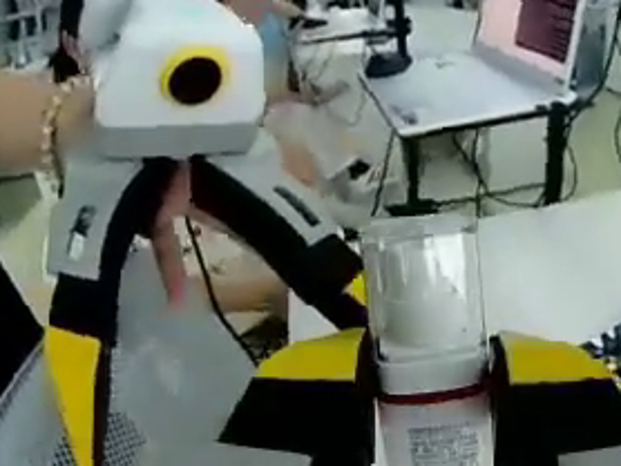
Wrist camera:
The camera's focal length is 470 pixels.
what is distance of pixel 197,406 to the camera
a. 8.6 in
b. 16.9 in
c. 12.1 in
c. 12.1 in
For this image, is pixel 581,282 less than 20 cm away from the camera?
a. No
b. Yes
a. No
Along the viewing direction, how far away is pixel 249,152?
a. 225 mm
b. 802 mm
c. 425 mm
a. 225 mm
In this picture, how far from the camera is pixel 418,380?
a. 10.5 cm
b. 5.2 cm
a. 10.5 cm
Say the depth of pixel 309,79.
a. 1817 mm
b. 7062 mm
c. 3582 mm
a. 1817 mm
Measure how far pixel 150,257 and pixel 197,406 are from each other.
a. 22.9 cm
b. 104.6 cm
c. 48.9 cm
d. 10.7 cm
d. 10.7 cm
